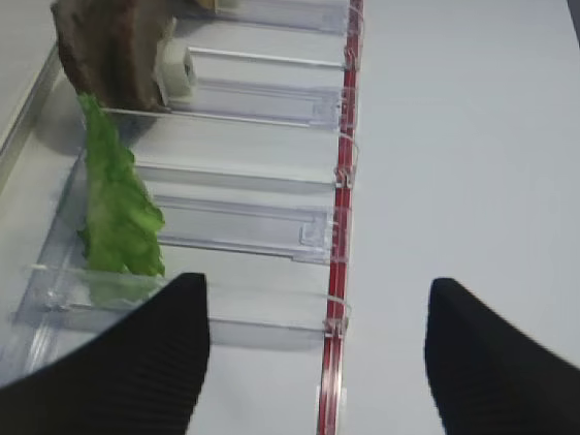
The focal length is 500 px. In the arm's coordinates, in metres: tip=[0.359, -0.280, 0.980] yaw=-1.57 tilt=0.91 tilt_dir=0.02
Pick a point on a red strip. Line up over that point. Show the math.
Red strip: pixel (332, 358)
Going straight down, the gripper lands at: (328, 411)
Gap right in the image ≈ 0.002 m
Gap up in the image ≈ 0.028 m
Image right, in the arm's axes = (cos(yaw), sin(yaw)) = (cos(-1.57), sin(-1.57)) = (0.001, -1.000)
Image up, in the arm's axes = (-sin(yaw), cos(yaw)) = (1.000, 0.001)
Move = gap right * image right + gap up * image up = 0.002 * (0.001, -1.000) + 0.028 * (1.000, 0.001) = (0.028, -0.002) m
Goal = tip + move = (0.359, -0.280) + (0.028, -0.002) = (0.387, -0.282) m
Distance to move = sqrt(0.028^2 + (-0.002)^2) = 0.028 m
Lined up already (within 0.02 m)? 0.028 >= 0.02, so no
